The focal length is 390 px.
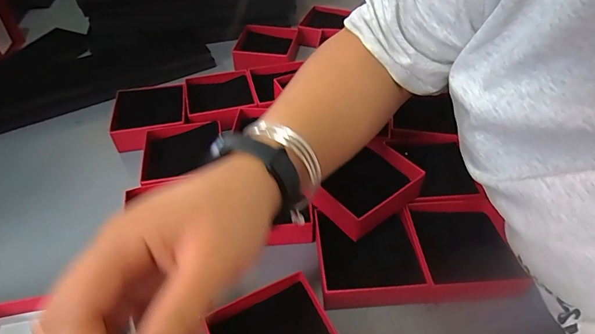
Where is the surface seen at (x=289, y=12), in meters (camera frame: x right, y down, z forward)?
(-0.015, -0.273, 0.680)

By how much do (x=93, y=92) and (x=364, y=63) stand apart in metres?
0.411

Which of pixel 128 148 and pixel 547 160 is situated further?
pixel 128 148

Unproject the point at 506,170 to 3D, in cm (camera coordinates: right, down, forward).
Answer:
(15.4, 0.3, 28.4)

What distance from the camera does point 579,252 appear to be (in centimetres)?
22.3

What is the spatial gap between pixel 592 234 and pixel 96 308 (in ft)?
0.817

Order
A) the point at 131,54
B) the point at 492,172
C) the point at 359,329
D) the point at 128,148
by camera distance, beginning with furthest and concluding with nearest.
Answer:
the point at 131,54 → the point at 128,148 → the point at 359,329 → the point at 492,172

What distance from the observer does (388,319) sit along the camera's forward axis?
331 mm

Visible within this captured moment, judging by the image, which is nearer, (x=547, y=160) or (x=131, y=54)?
(x=547, y=160)

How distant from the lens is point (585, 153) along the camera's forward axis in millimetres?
235

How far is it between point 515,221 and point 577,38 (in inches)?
4.81

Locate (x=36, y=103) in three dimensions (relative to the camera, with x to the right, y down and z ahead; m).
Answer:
(-0.344, -0.084, 0.509)

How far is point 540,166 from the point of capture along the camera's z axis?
26.2 centimetres

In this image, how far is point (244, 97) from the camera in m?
0.562

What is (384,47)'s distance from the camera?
30.9 centimetres

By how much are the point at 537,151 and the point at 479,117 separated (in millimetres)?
44

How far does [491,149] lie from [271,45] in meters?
0.437

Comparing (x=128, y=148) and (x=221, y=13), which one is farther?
(x=221, y=13)

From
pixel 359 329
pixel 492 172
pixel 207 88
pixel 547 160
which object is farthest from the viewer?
pixel 207 88

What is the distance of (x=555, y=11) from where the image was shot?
231 millimetres

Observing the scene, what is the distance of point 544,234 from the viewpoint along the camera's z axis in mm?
242

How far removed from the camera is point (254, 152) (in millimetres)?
216

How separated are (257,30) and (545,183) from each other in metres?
0.518
